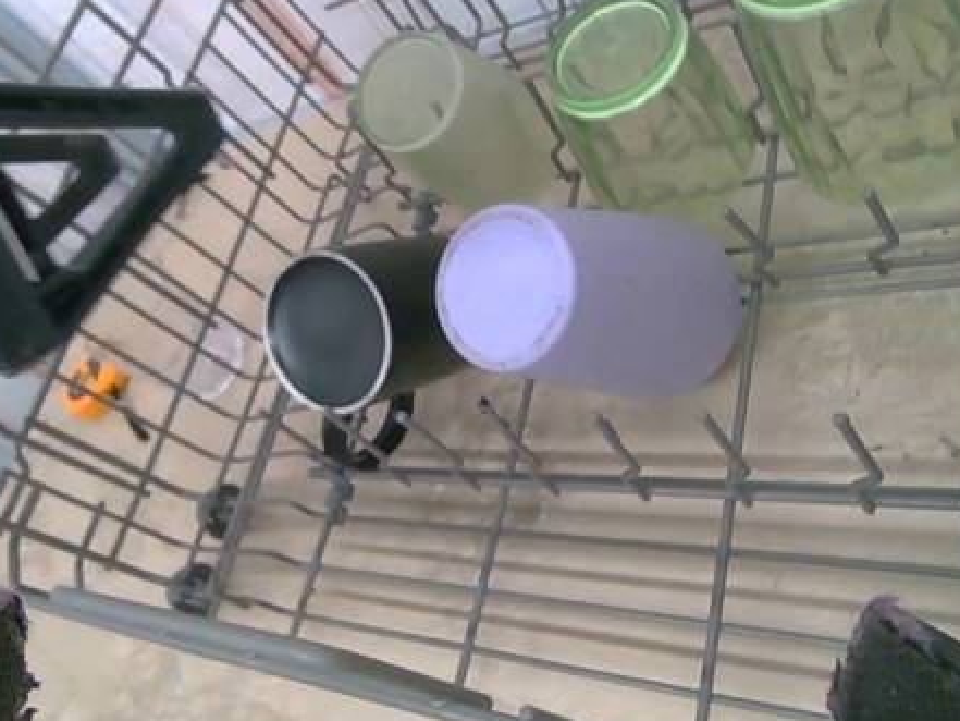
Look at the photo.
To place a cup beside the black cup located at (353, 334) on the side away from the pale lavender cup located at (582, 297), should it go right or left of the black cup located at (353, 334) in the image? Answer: left
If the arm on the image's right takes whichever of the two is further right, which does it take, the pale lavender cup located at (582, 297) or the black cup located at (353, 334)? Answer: the pale lavender cup
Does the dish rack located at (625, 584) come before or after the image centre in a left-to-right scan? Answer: after
